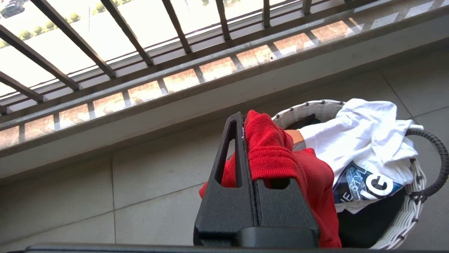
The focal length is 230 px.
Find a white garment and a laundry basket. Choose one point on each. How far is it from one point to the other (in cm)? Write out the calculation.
White garment: pixel (359, 141), depth ≈ 50.3 cm
Laundry basket: pixel (324, 108), depth ≈ 58.3 cm
Gap in the image plane ≈ 9.2 cm
Depth gap = 58.3 - 50.3 = 8.0 cm
Total distance = √(gap in the image plane² + depth gap²) = √(9.2² + 8.0²) = 12.2 cm
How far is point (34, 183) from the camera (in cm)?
103.1
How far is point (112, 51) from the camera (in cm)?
70.7
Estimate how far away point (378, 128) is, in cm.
49.9
